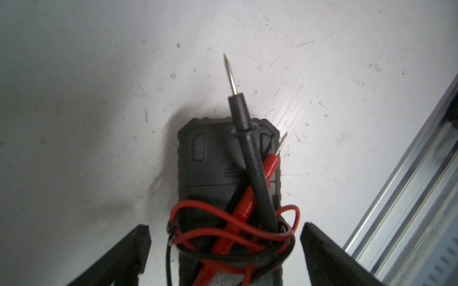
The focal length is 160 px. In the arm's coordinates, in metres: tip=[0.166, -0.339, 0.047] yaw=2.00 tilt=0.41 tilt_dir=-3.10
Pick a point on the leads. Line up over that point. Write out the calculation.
Leads: pixel (188, 205)
Spot straight below the gripper: (226, 230)
Offset right in the image ≈ -0.021 m
Offset up in the image ≈ 0.019 m
Image right, in the arm's axes = (cos(yaw), sin(yaw)) = (cos(2.00), sin(2.00)) = (-0.416, 0.909)
Image up, in the arm's axes = (-sin(yaw), cos(yaw)) = (-0.909, -0.416)
Move = offset right × image right + offset up × image up = -0.021 × (-0.416, 0.909) + 0.019 × (-0.909, -0.416) = (-0.009, -0.027) m
New position = tip + move = (0.166, -0.339) + (-0.009, -0.027) = (0.157, -0.366) m
Length of the move = √((-0.009)² + (-0.027)²) = 0.028 m
Already lined up (within 0.02 m)? 0.028 ≥ 0.02, so no
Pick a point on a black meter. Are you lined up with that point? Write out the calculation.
Black meter: pixel (205, 160)
Spot straight below the gripper: (226, 230)
Offset right in the image ≈ -0.012 m
Offset up in the image ≈ 0.039 m
Image right, in the arm's axes = (cos(yaw), sin(yaw)) = (cos(2.00), sin(2.00)) = (-0.416, 0.909)
Image up, in the arm's axes = (-sin(yaw), cos(yaw)) = (-0.909, -0.416)
Move = offset right × image right + offset up × image up = -0.012 × (-0.416, 0.909) + 0.039 × (-0.909, -0.416) = (-0.030, -0.027) m
New position = tip + move = (0.166, -0.339) + (-0.030, -0.027) = (0.136, -0.366) m
Length of the move = √((-0.030)² + (-0.027)²) = 0.040 m
Lined up (within 0.02 m)? 0.040 ≥ 0.02, so no
